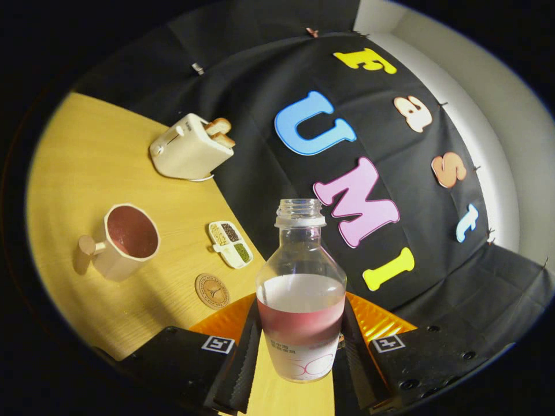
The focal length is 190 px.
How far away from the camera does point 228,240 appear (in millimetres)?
516

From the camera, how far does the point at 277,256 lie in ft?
0.38

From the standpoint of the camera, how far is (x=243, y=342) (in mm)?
73

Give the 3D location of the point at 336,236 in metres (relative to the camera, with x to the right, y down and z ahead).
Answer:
(0.246, 0.139, 0.765)

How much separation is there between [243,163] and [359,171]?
19.36 inches

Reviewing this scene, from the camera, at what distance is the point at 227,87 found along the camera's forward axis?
0.77 m

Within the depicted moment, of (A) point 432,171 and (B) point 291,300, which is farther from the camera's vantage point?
(A) point 432,171

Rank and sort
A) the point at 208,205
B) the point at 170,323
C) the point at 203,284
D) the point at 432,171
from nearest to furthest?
the point at 170,323
the point at 203,284
the point at 208,205
the point at 432,171

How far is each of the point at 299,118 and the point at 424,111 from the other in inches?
28.42

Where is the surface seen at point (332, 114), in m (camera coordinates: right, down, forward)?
(0.227, -0.485, 0.722)

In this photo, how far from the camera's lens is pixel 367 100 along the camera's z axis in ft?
2.29

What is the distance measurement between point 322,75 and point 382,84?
329mm

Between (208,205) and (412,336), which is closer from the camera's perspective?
(412,336)

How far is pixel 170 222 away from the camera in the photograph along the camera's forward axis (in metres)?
0.38

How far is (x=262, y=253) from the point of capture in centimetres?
80.6

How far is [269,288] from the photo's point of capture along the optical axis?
10.3 centimetres

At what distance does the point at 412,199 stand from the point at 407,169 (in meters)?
0.17
